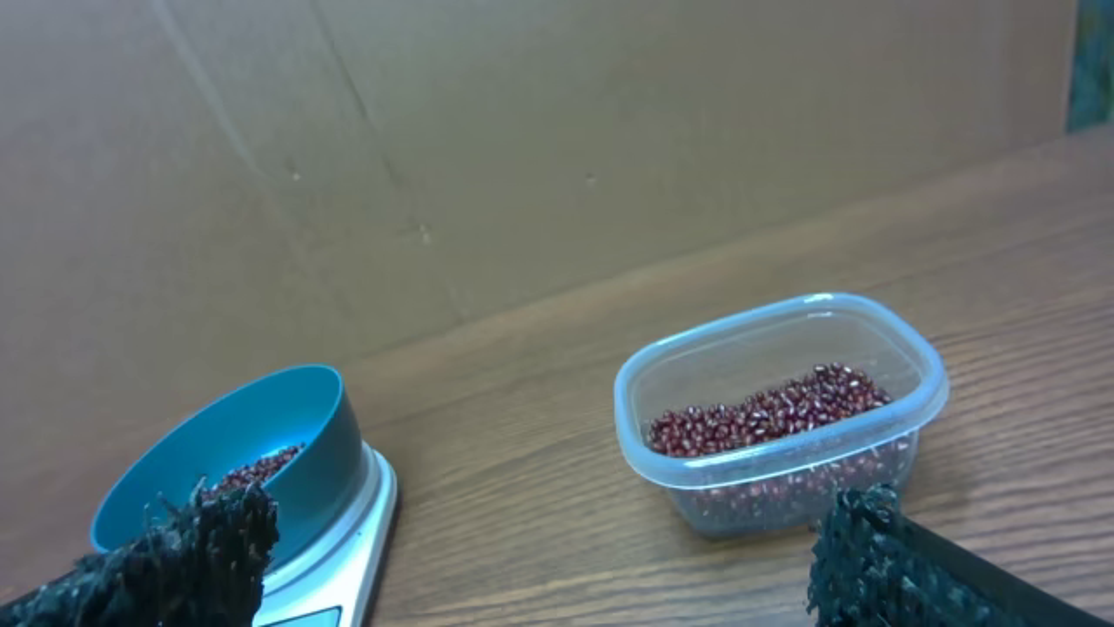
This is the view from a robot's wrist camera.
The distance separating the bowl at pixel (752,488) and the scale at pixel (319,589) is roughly 26.5 cm.
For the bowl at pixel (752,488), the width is 15.4 cm.
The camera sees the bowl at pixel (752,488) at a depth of 27.6 cm.
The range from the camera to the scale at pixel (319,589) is 34.5 cm.
